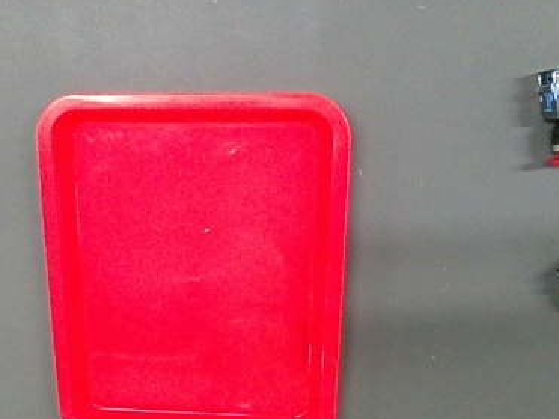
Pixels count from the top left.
quick q: the empty red tray seen at (195, 270) under 200 millimeters from the cam? No.
800 millimeters — is the point at (192, 128) closer than that to the camera? Yes.
The point at (30, 199): less than 300 millimeters from camera? No.
Estimate depth: the point at (124, 131). I need it in millimeters. A rough figure will do. 512 millimeters.
What's the depth of the point at (50, 333) in this frame? I need it in millimeters. A rough figure will do. 546 millimeters.
I need the actual distance from the empty red tray seen at (195, 270) to the point at (422, 186), not the on-screen one. I need it in millimeters. A rough figure will do. 216 millimeters.
